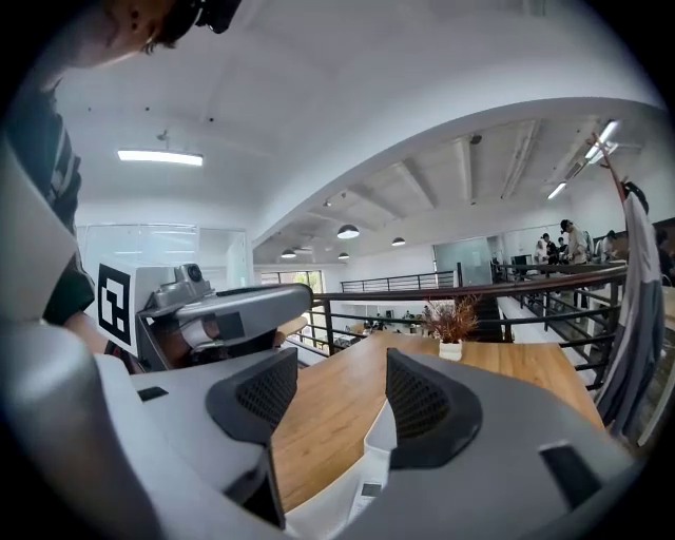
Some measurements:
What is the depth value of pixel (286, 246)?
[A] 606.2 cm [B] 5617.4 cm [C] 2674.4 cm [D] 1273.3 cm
[A] 606.2 cm
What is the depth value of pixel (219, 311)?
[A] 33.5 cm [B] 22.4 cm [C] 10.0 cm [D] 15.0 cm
[C] 10.0 cm
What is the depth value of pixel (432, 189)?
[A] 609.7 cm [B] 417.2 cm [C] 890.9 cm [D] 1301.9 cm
[B] 417.2 cm
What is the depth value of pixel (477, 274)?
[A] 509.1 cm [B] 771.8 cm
[A] 509.1 cm
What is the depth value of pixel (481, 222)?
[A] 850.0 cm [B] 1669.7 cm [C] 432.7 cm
[C] 432.7 cm
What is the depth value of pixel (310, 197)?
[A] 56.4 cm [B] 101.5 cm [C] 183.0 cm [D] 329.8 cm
[C] 183.0 cm
